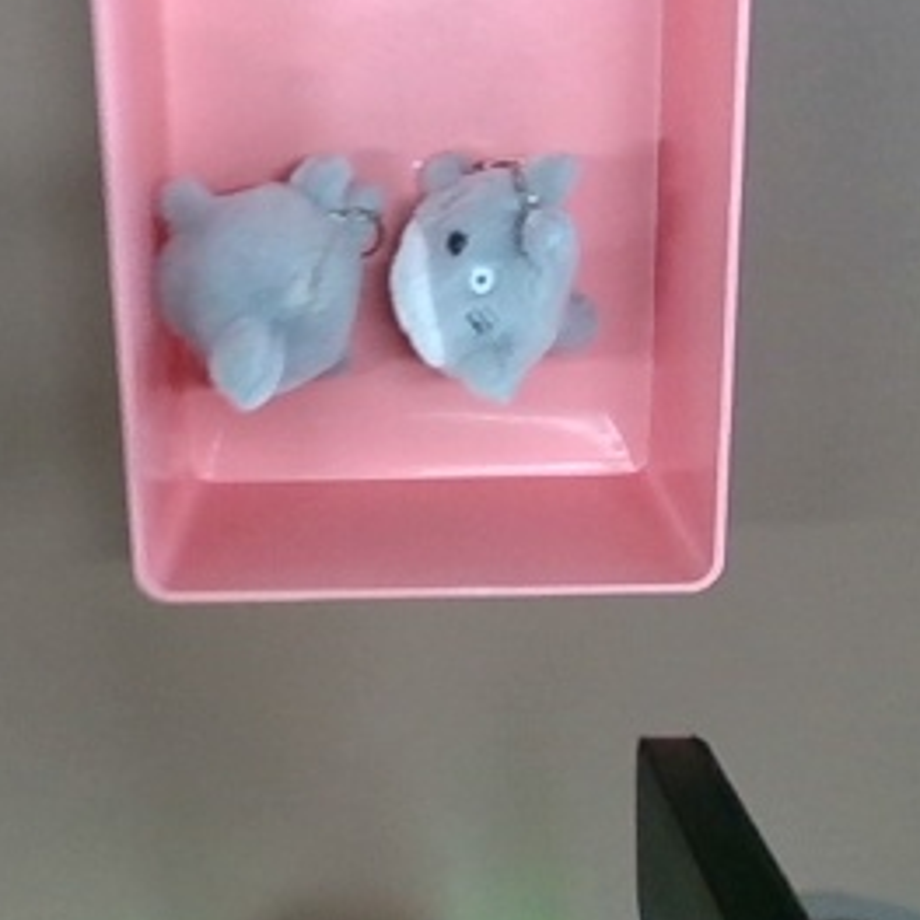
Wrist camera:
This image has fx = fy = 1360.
Input: From this view, does the plush toy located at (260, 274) appear wider than 8.3 inches?
Output: no
Input: Does the plush toy have to shift right or left so it's in the horizontal middle of the photo?
Output: right
